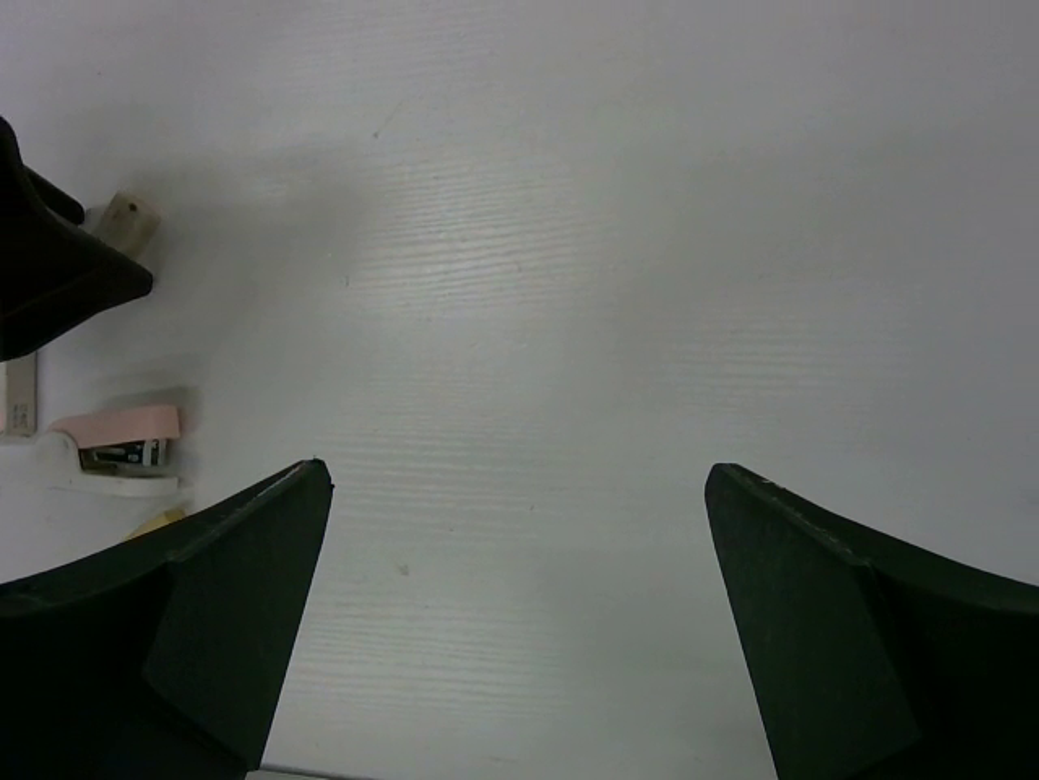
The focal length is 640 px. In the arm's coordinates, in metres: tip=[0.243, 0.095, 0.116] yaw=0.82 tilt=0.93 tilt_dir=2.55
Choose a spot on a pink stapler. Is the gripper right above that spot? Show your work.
Pink stapler: at (109, 454)
Where the gripper would land: (577, 453)
Offset right in the image: about -0.212 m
Offset up in the image: about 0.000 m
Image right, in the arm's axes = (cos(yaw), sin(yaw)) = (cos(0.82), sin(0.82)) = (0.682, 0.731)
Image up, in the arm's axes = (-sin(yaw), cos(yaw)) = (-0.731, 0.682)
Move = offset right * image right + offset up * image up = -0.212 * (0.682, 0.731) + 0.000 * (-0.731, 0.682) = (-0.145, -0.155) m
Goal = tip + move = (0.243, 0.095) + (-0.145, -0.155) = (0.098, -0.060) m
Distance to move = sqrt((-0.145)^2 + (-0.155)^2) = 0.212 m
Lined up (within 0.02 m)? 0.212 >= 0.02, so no
